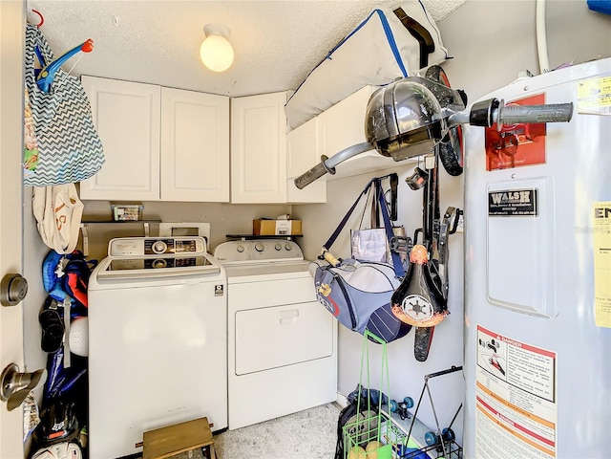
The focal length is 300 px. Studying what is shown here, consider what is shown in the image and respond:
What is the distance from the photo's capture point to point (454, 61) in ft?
4.18

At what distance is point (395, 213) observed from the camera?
156 cm

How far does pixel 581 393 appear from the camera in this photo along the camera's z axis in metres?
0.60

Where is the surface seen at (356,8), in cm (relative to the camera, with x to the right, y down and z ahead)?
(22, -95, 127)

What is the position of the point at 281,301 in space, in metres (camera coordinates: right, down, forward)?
(-0.16, 0.47, 1.95)

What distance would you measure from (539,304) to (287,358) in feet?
5.27

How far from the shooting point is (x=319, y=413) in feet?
6.60

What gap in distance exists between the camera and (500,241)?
739 millimetres

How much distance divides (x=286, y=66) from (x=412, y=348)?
68.1 inches

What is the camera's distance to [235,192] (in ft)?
7.25

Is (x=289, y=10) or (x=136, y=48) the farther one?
(x=136, y=48)

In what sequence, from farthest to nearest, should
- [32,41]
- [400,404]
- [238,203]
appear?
[238,203] → [400,404] → [32,41]

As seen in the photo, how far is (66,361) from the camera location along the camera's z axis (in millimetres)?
1623

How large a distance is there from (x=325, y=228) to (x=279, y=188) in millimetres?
455

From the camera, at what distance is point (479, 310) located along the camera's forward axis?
0.80m

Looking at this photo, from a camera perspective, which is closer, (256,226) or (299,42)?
(299,42)

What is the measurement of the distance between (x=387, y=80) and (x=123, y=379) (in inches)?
78.2

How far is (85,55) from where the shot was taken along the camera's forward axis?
1611 millimetres

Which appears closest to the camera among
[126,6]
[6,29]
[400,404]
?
[6,29]

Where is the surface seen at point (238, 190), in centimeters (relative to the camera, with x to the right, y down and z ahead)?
(-50, -29, 221)

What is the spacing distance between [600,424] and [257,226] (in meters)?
2.23

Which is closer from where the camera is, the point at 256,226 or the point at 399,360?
the point at 399,360

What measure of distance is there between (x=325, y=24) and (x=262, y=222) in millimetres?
1490
